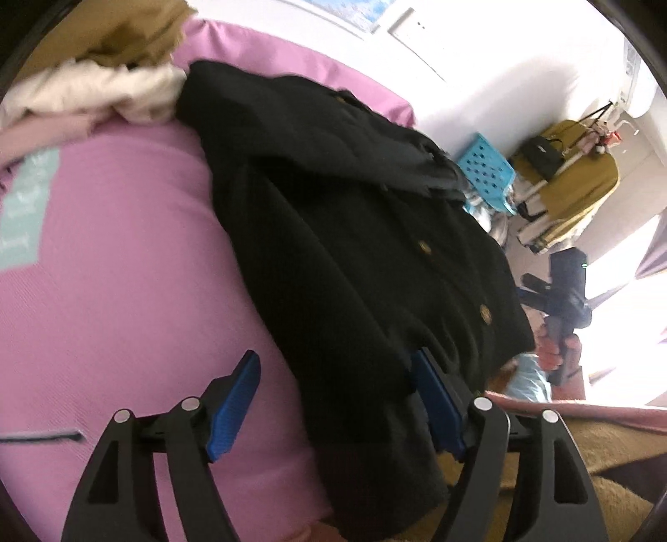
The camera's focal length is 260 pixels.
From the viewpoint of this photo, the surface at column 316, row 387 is 11.8cm away.
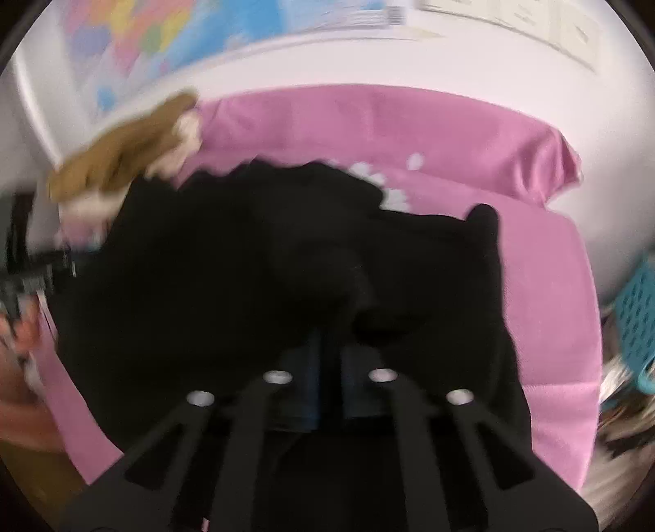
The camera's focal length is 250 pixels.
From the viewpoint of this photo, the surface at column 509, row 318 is 14.7cm away.
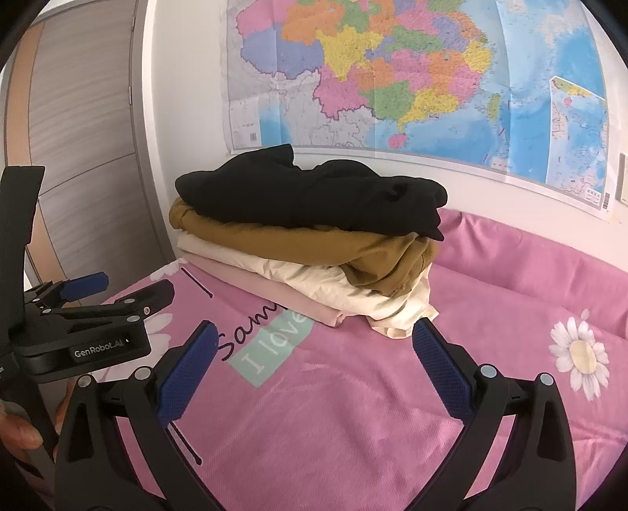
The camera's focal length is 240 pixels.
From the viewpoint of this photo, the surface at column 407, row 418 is 16.9cm away.
